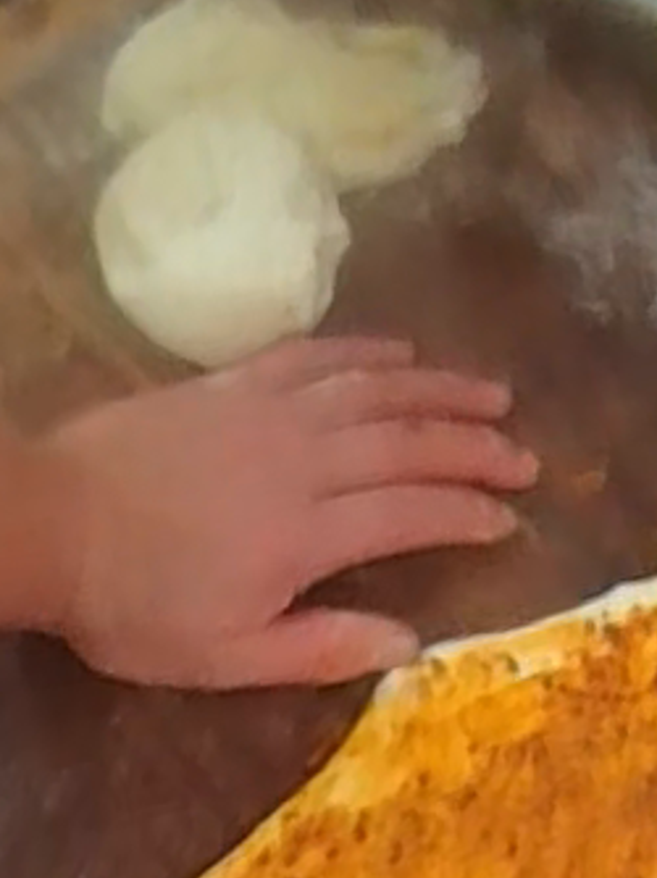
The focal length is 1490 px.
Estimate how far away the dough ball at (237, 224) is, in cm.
49.2
